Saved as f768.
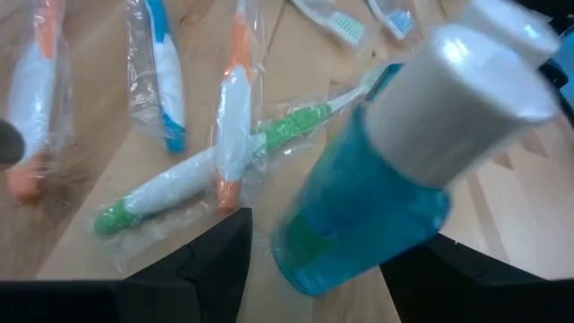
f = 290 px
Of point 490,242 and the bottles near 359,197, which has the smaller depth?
the bottles near 359,197

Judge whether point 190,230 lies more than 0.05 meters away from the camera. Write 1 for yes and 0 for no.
1

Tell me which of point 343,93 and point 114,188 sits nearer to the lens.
point 114,188

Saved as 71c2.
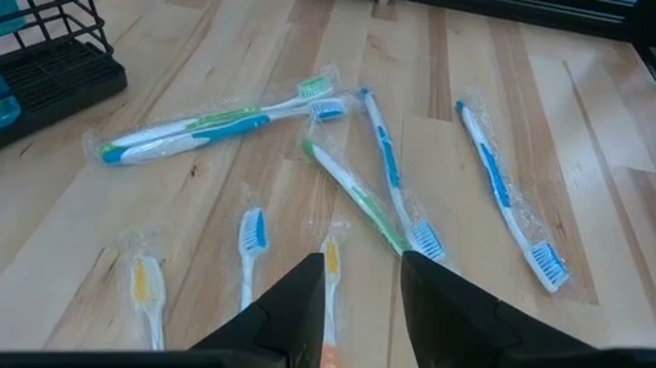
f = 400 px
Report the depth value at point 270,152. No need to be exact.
0.30 meters

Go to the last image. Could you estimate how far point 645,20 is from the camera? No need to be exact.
0.46 meters

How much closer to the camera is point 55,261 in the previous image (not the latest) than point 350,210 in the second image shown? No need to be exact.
0.18 meters

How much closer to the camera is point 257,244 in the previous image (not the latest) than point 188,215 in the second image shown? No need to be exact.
0.14 meters

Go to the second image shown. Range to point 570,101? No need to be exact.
0.38 meters

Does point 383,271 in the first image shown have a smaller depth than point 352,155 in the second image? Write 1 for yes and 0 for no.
1

